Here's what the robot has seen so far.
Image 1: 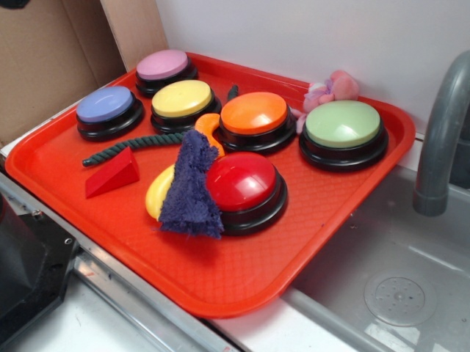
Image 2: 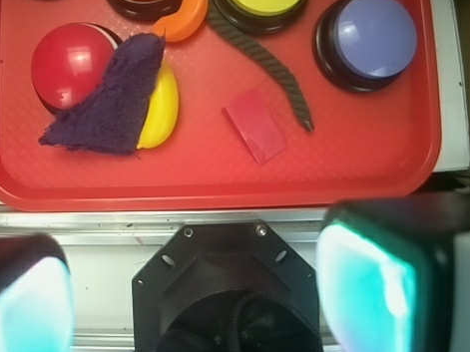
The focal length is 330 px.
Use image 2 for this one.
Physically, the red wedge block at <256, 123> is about 6.1 centimeters in length.
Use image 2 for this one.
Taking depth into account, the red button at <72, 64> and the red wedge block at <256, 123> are 15.5 centimeters apart.
